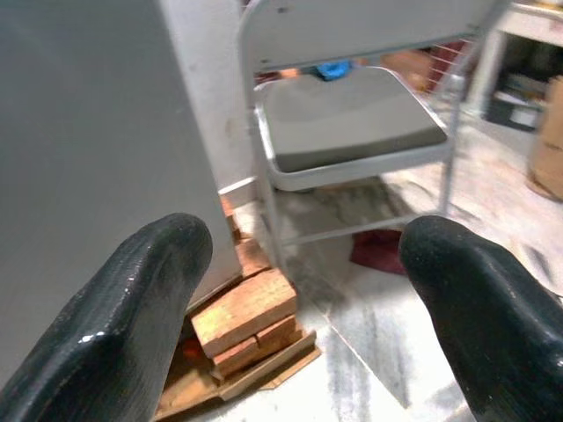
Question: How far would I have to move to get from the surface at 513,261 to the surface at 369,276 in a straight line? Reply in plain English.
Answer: Measured point to point, the surface at 513,261 and the surface at 369,276 are 91.8 centimetres apart.

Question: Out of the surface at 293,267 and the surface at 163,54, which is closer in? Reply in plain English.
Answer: Depth-wise, of the surface at 293,267 and the surface at 163,54, the nearer is the surface at 163,54.

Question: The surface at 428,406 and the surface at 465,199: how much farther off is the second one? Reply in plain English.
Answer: The difference in camera distance, the surface at 465,199 minus the surface at 428,406, is 40.7 centimetres.

